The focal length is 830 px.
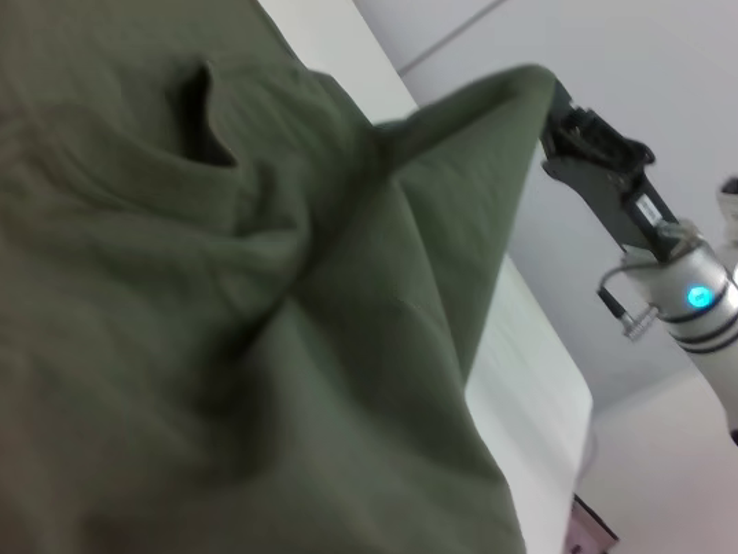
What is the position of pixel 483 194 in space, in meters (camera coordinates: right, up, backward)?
(0.060, 0.044, -0.441)

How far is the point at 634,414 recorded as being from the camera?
7.871ft

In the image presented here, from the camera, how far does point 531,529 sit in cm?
49.3

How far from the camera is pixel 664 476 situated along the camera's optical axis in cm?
242.8

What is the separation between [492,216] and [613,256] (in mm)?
487

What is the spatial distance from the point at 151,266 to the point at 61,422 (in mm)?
78

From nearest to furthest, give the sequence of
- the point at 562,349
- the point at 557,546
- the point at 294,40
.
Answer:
the point at 557,546 → the point at 294,40 → the point at 562,349

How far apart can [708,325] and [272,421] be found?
0.395 meters

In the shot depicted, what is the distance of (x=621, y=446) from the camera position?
8.005ft

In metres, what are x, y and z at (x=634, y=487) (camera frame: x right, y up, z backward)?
(0.775, -0.615, -2.469)

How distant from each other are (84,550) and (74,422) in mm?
35

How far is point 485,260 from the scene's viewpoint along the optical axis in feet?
1.393

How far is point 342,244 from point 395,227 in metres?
0.025

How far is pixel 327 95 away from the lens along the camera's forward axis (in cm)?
53.8

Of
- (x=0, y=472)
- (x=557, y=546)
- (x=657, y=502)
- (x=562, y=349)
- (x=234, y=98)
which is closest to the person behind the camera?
(x=0, y=472)

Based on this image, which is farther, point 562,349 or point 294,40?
point 562,349

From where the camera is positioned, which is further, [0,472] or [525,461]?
[525,461]

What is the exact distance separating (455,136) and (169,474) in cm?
29.1

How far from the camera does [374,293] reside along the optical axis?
0.351m

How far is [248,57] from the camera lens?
48.7 centimetres

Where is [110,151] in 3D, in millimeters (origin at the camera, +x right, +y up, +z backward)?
(-89, 43, -290)

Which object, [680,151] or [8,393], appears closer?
[8,393]

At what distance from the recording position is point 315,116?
497mm
